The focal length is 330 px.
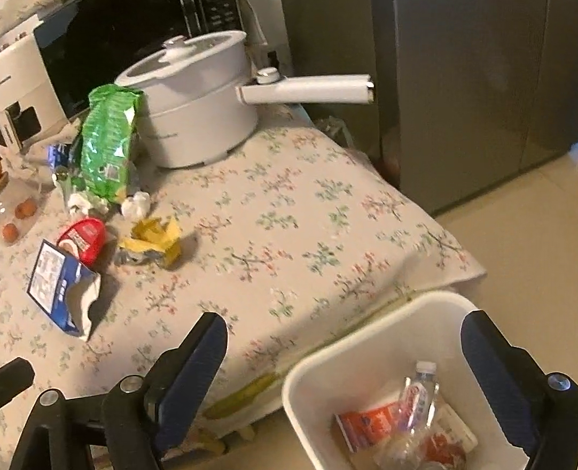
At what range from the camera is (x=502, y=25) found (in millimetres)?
417

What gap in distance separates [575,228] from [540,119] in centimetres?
30.2

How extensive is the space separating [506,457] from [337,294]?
0.960ft

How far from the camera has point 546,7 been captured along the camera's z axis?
400 mm

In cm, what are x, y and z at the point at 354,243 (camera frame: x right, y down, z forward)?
(6.9, 0.9, 34.3)

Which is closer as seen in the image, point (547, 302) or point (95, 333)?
point (95, 333)

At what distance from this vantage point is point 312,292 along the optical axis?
0.312 m

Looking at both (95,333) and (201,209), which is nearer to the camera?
(95,333)

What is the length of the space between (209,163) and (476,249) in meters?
0.582

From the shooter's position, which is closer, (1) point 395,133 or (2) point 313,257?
(2) point 313,257

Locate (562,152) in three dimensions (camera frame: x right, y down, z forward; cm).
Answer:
(85.4, -26.5, 74.9)

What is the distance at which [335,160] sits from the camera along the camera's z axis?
454mm

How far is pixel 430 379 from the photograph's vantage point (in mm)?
406

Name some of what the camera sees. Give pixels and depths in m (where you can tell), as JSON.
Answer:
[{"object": "clear bottle", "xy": [418, 396]}, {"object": "white trash bin", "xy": [322, 377], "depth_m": 0.337}, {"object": "grey fridge", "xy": [450, 11], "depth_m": 0.385}]

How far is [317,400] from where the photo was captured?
358 mm

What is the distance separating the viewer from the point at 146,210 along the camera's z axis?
0.454 meters

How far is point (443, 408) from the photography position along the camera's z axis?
1.416 ft

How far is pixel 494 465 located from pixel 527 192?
2.393 feet
